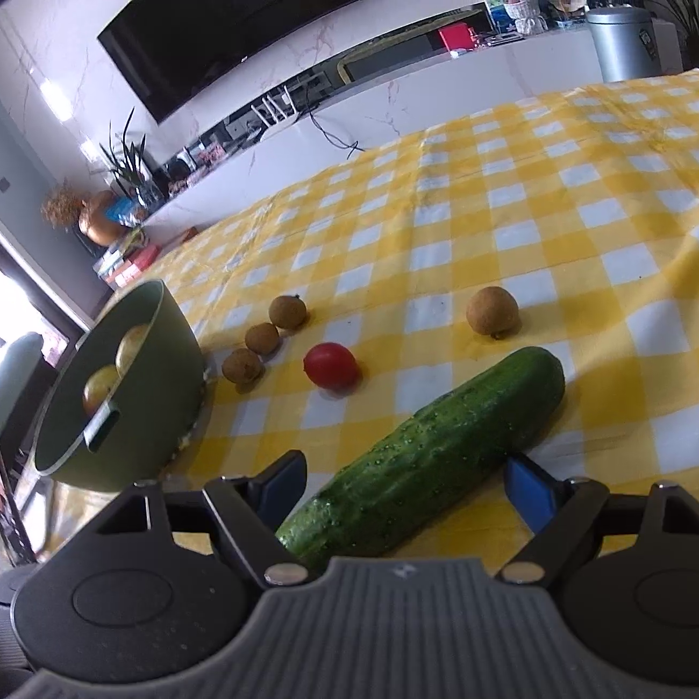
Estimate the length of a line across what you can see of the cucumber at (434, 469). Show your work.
True size ≈ 3.7 cm
Opposite edges: (399, 424), (459, 502)
Apparent size = sqrt((459 - 399)^2 + (502 - 424)^2) = 98 px
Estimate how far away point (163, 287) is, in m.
0.269
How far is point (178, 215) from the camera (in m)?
1.818
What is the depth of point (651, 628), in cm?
3.9
